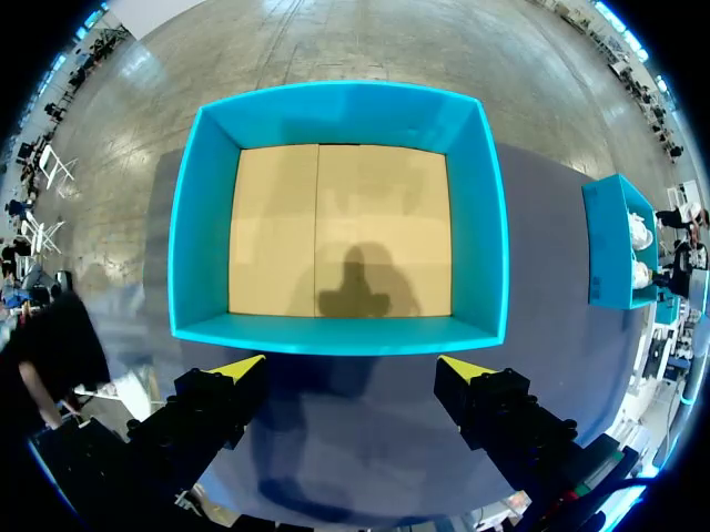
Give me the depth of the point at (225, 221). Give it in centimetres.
32.6cm

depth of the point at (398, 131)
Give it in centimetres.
29.9cm

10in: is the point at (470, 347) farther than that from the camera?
no

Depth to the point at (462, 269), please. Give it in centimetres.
31.1cm

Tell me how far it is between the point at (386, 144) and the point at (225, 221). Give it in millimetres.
285mm

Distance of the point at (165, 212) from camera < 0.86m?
yes

